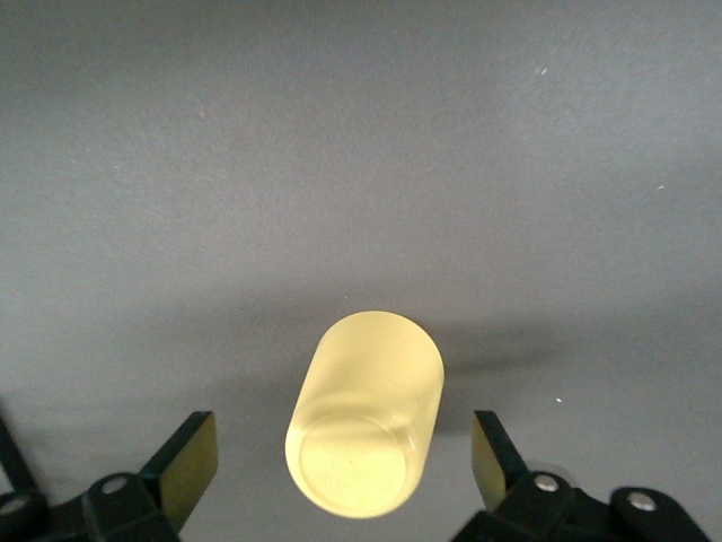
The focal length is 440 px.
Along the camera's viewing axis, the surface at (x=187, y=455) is 128 mm out.
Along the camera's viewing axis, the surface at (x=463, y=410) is 251 mm out.
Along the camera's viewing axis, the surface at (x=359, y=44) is 217 mm out.
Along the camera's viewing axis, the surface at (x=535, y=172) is 220 mm out.
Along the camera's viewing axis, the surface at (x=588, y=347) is 235 mm out.
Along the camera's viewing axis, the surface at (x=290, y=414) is 265 mm out.
